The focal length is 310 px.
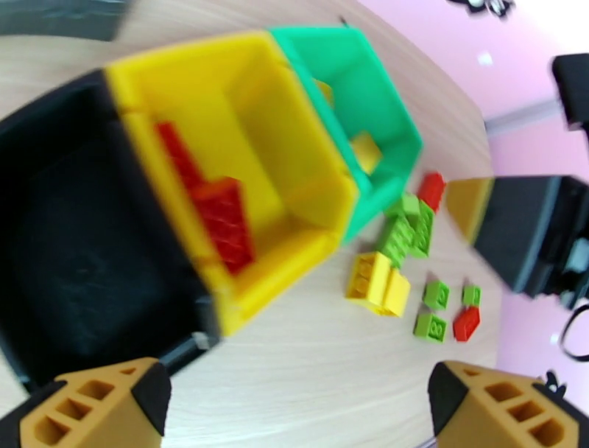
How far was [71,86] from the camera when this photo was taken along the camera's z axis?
0.373ft

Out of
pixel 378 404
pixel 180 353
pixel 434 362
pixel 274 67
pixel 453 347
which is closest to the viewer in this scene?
pixel 180 353

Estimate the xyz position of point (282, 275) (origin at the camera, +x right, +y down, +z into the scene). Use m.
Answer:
(-0.010, 0.032, 0.216)

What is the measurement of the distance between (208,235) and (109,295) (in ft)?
0.277

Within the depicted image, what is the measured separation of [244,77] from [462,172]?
445mm

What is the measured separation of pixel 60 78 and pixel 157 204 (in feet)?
0.554

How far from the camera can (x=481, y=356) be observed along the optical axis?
19.08 inches

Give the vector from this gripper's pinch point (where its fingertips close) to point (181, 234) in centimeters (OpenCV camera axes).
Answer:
(-5.8, -4.6, 5.3)

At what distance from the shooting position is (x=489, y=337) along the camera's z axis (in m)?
0.512

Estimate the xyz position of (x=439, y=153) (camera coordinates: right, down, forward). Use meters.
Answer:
(0.233, -0.124, 0.457)

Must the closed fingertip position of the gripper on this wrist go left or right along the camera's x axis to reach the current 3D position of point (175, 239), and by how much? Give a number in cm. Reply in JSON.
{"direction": "left", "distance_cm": 6.1}

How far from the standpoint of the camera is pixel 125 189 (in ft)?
0.490

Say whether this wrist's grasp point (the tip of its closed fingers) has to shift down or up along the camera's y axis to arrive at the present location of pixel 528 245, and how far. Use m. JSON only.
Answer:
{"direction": "up", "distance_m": 0.041}

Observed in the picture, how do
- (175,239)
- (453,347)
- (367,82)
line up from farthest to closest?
(453,347) → (367,82) → (175,239)

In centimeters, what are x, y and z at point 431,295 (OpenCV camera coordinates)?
(17.3, 8.4, 36.6)

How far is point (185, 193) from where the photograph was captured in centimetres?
18.0

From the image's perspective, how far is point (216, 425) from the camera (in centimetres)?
20.6

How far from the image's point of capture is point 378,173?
32.6 centimetres

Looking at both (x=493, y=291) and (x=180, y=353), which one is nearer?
(x=180, y=353)

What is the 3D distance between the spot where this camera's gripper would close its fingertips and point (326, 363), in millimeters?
203

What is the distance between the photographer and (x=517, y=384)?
6.3 cm

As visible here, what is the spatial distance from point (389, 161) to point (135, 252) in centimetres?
25.6

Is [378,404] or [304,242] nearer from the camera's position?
[304,242]

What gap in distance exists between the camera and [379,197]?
282mm

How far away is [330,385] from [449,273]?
26.3 centimetres

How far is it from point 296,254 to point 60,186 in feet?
0.598

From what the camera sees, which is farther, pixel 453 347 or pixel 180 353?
pixel 453 347
